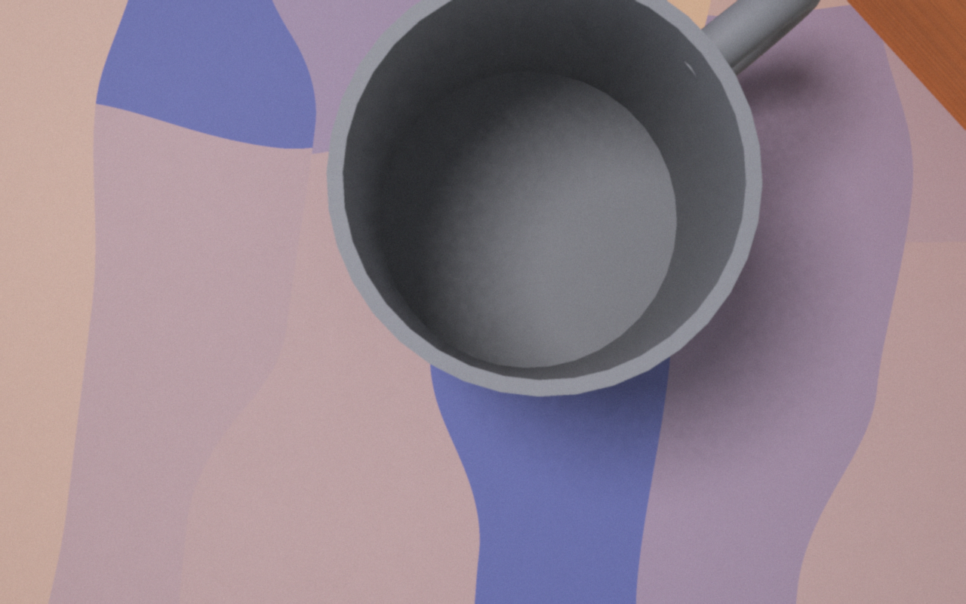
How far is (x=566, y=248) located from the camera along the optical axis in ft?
0.906

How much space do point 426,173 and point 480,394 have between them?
0.188 feet

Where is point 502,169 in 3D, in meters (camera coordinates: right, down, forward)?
(0.005, -0.033, 0.277)

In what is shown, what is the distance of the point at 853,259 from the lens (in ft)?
0.919

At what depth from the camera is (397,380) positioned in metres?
0.279

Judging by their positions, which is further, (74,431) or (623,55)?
(74,431)

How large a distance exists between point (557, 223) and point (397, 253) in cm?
4.1

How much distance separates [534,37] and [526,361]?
0.261 feet

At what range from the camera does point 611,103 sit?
0.277 m

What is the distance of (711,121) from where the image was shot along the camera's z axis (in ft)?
0.726

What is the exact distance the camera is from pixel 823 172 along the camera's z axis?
0.281 meters

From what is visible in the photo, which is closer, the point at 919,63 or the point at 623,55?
the point at 623,55

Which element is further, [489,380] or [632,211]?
[632,211]

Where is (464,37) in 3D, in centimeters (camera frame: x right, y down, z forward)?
(-0.4, -5.6, 23.3)

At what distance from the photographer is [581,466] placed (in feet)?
0.914

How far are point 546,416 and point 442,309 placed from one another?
0.038 metres

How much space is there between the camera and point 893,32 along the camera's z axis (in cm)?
27.4
